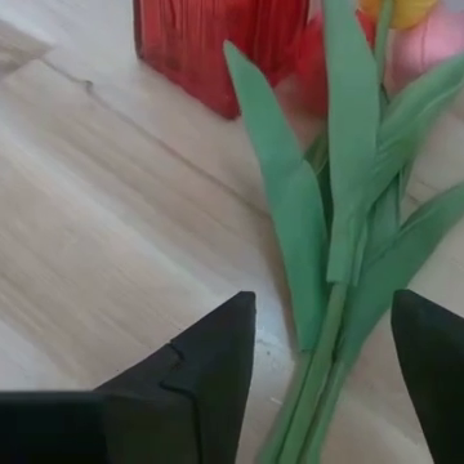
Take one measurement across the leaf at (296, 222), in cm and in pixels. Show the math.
True span ≈ 8.2 cm
Edge pixels: (258, 69), (321, 318)
Span in pixels = sqrt((321 - 258)^2 + (318 - 69)^2) = 257 px
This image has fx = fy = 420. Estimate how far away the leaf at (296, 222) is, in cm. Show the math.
Depth = focal length * true span / span in pixels = 420 * 8.2 / 257 = 13.4 cm
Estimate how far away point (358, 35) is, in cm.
13.9
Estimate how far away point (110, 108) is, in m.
0.158
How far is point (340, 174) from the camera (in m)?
0.131
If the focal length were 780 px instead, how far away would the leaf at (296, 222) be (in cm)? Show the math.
Depth = focal length * true span / span in pixels = 780 * 8.2 / 257 = 24.9 cm
